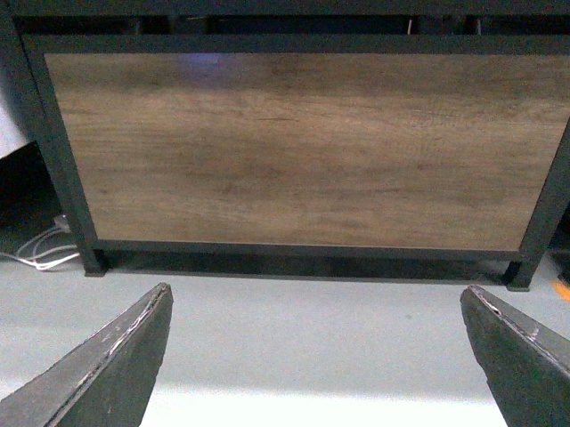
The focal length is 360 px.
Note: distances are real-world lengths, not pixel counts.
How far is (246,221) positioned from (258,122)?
0.734 feet

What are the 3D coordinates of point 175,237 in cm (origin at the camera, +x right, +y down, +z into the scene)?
(-25.0, 4.6, 80.6)

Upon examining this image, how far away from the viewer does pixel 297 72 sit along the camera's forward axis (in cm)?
60.7

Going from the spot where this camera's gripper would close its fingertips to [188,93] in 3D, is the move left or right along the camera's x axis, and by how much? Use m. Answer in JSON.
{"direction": "left", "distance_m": 0.181}

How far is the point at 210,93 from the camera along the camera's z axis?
2.071ft

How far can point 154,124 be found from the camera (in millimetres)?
667

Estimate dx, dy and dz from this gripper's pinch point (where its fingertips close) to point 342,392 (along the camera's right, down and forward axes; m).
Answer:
(0.095, 0.292, 0.532)

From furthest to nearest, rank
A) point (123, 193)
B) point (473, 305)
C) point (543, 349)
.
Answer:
point (123, 193)
point (473, 305)
point (543, 349)

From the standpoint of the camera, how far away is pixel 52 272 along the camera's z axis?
90.1 centimetres

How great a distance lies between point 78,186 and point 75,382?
0.797m

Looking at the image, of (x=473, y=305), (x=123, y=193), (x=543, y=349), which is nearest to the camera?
(x=543, y=349)

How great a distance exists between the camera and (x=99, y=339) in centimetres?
7.4

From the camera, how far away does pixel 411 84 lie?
0.609 metres

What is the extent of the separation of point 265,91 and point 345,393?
0.557m

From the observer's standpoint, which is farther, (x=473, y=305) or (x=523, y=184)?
(x=523, y=184)

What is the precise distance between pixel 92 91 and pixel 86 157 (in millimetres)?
139

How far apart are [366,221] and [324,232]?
9.3 centimetres

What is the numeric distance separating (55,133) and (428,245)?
0.804 meters

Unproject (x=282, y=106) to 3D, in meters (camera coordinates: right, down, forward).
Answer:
(-0.004, -0.201, 0.637)

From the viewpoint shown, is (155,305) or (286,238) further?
(286,238)

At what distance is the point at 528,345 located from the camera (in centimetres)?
7.5

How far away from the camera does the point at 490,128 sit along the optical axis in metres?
0.640

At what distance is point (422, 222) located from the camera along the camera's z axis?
2.468 feet

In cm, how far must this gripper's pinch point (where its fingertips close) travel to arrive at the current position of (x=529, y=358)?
5.2

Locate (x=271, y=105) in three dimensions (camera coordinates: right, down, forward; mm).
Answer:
(-25, -202, 637)

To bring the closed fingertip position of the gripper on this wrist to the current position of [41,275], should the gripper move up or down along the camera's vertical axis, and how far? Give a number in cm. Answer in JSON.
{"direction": "down", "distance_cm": 12.5}

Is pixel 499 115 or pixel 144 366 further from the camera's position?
pixel 499 115
